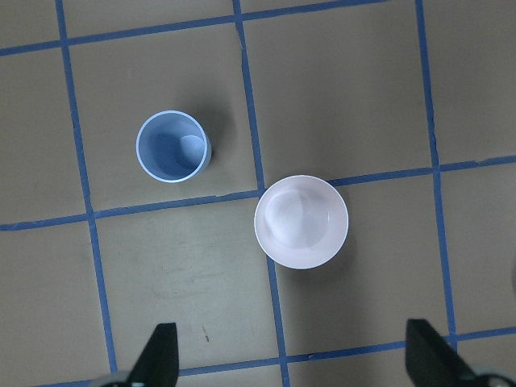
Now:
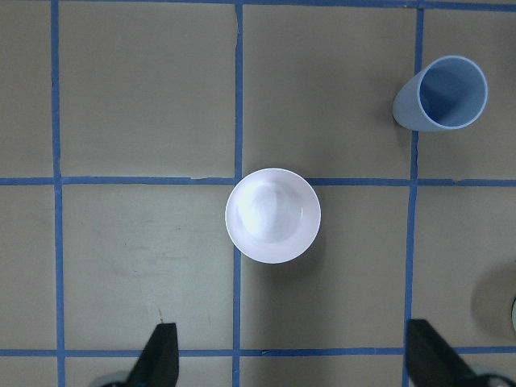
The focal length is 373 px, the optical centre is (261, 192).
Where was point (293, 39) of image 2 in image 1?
[296, 46]
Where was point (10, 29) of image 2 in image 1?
[27, 79]
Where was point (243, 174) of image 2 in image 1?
[266, 185]
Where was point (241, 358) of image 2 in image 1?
[288, 364]
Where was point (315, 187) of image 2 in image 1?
[338, 188]
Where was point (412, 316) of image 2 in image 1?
[453, 303]
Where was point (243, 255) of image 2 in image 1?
[276, 264]
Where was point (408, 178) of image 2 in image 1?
[430, 166]
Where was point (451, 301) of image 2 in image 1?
[491, 282]
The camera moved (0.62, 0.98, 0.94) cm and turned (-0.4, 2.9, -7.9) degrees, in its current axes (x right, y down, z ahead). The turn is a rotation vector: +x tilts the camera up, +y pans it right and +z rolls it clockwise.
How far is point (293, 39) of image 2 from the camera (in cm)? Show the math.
In image 1: (296, 46)
Lens distortion: small
With the camera's turn undone = (296, 46) rotated by (0.4, -2.9, 7.9) degrees = (297, 49)
Shift in y = 49 - 39 = 10 px
Pixels from centre = 49 - 192 = -143 px
Depth = (focal length · move down - pixels from centre · move ahead) / shift = (373 · 0.98 - (-143) · 0.94) / 10 = (365.54 - (-134.42)) / 10 = 499.96 / 10 = 50.0 cm
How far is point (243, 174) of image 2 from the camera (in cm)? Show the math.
In image 1: (266, 185)
Lens distortion: small
With the camera's turn undone = (266, 185) rotated by (0.4, -2.9, 7.9) degrees = (248, 182)
Shift in y = 182 - 174 = 8 px, too small to triangulate
Depth by eye ≈ 50.3 cm
